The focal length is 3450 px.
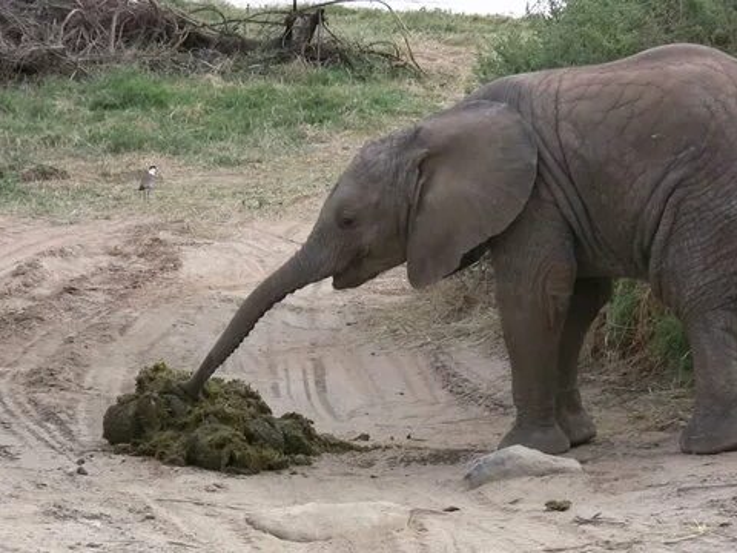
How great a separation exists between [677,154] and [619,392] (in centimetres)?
424

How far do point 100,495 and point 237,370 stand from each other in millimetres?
7370

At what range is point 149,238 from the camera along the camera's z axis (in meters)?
27.5

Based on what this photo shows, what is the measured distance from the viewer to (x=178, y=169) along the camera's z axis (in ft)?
111

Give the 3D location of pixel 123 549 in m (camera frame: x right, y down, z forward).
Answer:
(-0.87, 0.97, 12.21)

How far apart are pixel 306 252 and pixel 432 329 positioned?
6.20 m

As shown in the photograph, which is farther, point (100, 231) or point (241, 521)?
point (100, 231)

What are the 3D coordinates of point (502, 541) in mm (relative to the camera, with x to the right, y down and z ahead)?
(490, 966, 12569)

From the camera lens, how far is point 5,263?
25.7m

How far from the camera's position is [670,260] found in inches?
602

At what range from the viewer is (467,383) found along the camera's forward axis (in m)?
20.4

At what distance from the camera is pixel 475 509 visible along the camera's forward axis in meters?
13.7

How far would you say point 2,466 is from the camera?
1520cm

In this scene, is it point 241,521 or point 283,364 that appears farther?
point 283,364

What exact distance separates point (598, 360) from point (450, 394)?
2.92 ft

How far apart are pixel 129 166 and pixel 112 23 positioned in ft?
32.5

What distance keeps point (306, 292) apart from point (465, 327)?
2.88m

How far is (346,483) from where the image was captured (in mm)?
15321

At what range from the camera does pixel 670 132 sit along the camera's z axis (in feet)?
49.7

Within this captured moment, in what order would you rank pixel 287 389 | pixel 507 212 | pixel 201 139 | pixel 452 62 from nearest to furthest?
pixel 507 212, pixel 287 389, pixel 201 139, pixel 452 62

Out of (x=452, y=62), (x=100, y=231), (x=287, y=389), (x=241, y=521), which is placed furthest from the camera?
(x=452, y=62)

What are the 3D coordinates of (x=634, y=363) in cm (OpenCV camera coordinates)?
(150, 49, 1946)

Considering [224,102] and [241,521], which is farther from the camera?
[224,102]
